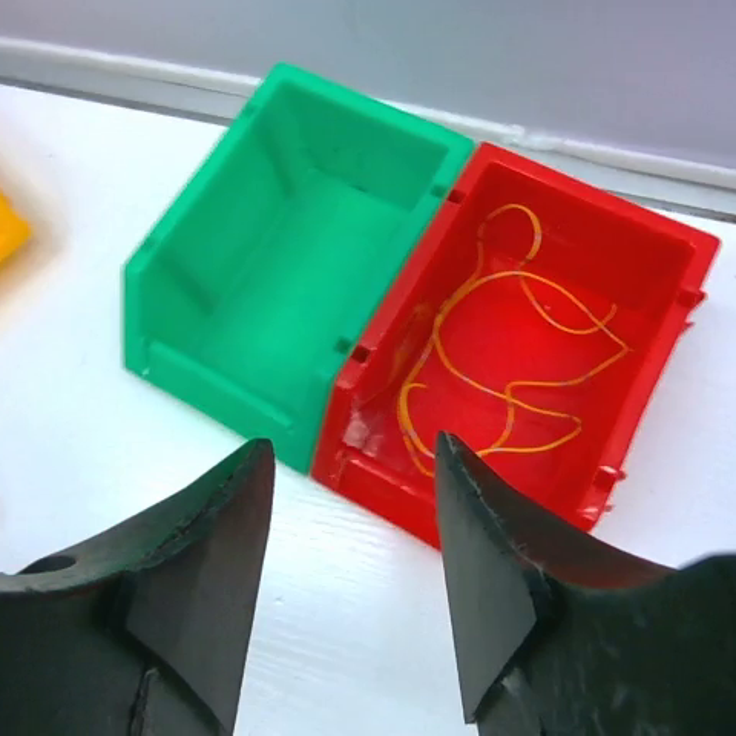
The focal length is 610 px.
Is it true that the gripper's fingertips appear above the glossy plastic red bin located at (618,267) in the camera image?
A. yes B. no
B
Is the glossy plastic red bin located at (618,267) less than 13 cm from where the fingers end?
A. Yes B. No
B
